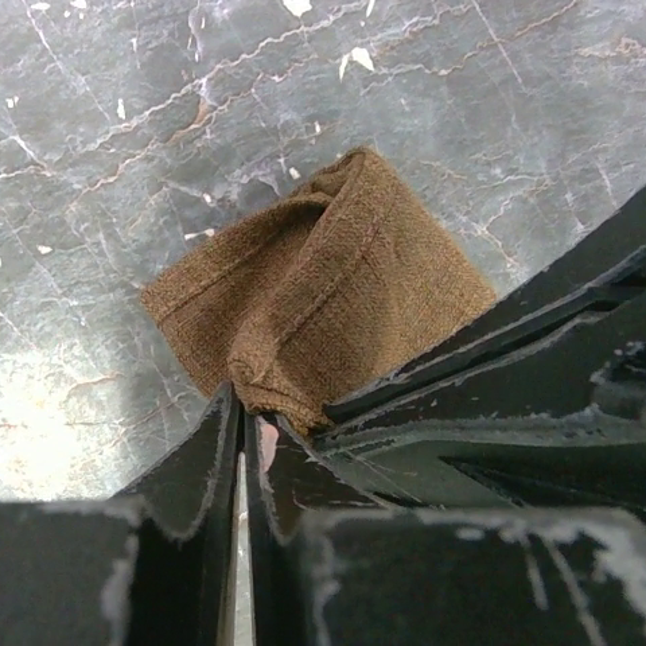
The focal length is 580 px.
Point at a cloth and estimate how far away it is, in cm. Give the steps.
Location: (334, 283)
Endpoints: (197, 384), (428, 214)
Size in pixels = sqrt((428 - 197)**2 + (384 - 214)**2) = 287 px
Physical size ~ 8.1 cm
Distance = focal length * physical size / size in pixels = 580 * 8.1 / 287 = 16.4 cm
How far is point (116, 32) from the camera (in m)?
0.167
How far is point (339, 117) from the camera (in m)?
0.177
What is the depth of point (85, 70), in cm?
16.6
